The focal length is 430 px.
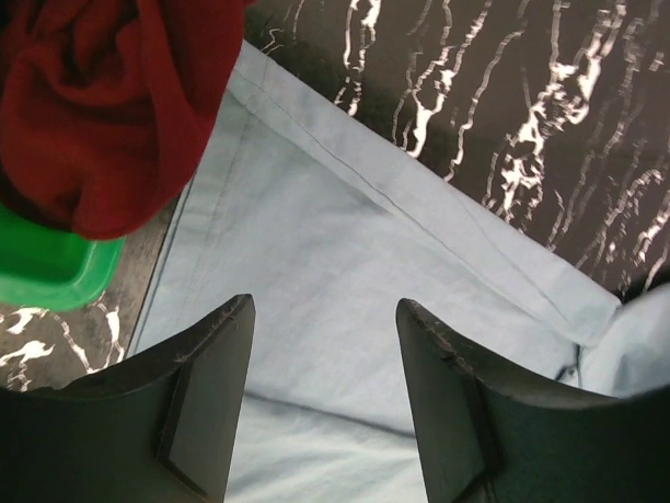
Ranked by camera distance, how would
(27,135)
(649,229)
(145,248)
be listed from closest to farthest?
1. (27,135)
2. (145,248)
3. (649,229)

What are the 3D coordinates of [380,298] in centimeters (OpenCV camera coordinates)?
(3.2, 3.3, 30.0)

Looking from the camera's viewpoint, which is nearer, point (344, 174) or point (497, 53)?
point (344, 174)

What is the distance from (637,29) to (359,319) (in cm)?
32.0

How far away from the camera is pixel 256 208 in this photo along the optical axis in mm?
243

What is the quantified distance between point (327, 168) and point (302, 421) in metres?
0.17

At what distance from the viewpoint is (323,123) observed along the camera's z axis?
0.805 ft

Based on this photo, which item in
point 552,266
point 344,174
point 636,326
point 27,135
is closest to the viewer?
point 27,135

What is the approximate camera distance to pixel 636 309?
1.500 ft

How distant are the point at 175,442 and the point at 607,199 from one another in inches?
16.56

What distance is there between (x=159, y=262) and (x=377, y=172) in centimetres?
14.0

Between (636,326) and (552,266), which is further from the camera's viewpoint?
(636,326)

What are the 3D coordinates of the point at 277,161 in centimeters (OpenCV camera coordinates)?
(-3.2, -5.1, 24.0)

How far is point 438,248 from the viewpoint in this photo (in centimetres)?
31.1

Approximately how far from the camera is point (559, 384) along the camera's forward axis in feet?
0.26

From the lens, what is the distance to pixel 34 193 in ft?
0.51

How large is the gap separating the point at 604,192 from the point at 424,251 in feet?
0.65

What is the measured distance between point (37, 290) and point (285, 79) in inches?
6.09

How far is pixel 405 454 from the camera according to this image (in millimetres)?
352

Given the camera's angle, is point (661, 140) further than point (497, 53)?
Yes

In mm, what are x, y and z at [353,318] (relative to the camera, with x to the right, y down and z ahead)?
(12, 46, 295)

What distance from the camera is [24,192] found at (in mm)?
155

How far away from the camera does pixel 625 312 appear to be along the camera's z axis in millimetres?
449
